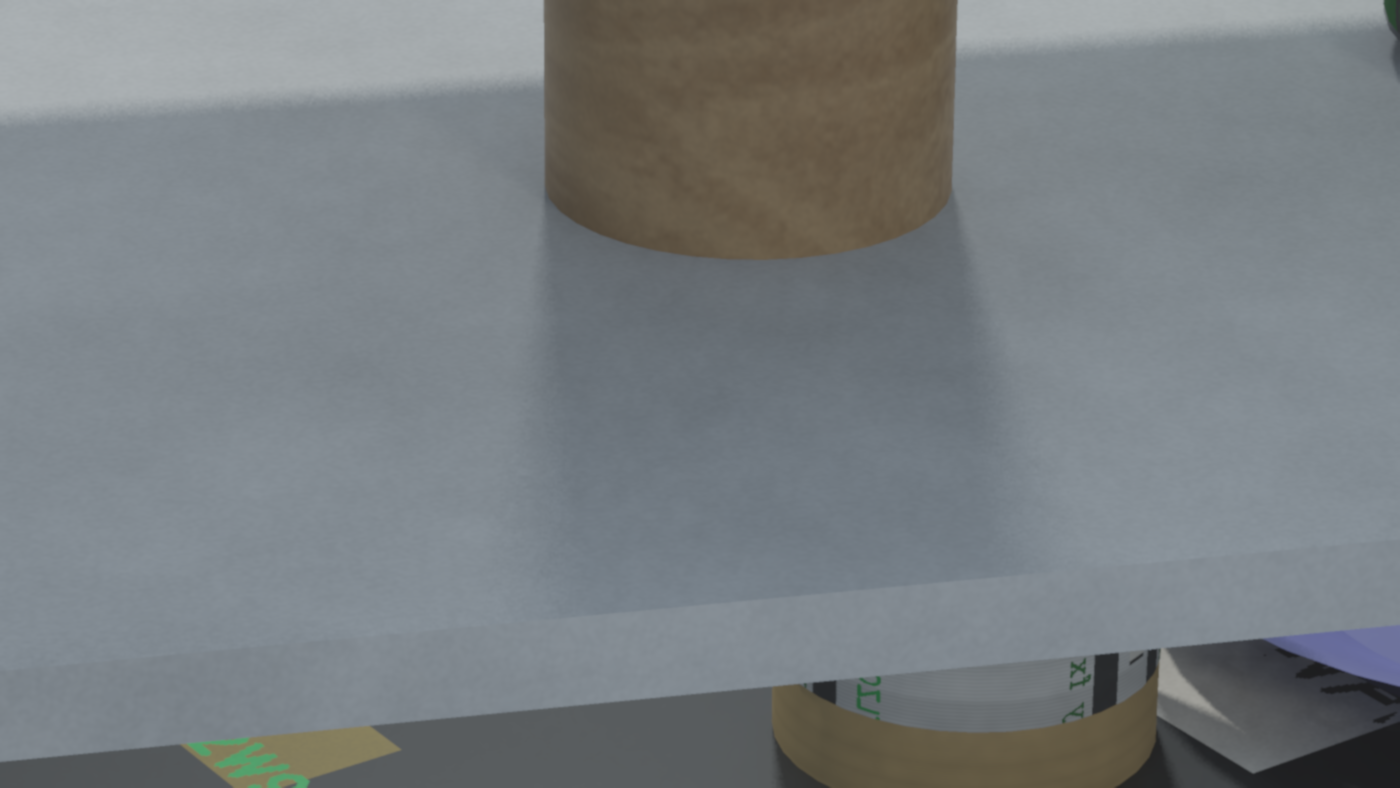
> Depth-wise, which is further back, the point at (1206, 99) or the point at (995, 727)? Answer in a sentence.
Looking at the point at (1206, 99) and the point at (995, 727), the one further back is the point at (995, 727).
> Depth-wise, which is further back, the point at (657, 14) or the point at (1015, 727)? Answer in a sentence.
Looking at the point at (657, 14) and the point at (1015, 727), the one further back is the point at (1015, 727).
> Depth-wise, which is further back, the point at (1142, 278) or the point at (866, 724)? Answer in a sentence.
Looking at the point at (1142, 278) and the point at (866, 724), the one further back is the point at (866, 724).
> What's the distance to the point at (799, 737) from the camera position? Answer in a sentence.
In camera coordinates, the point at (799, 737) has a depth of 76.5 centimeters.
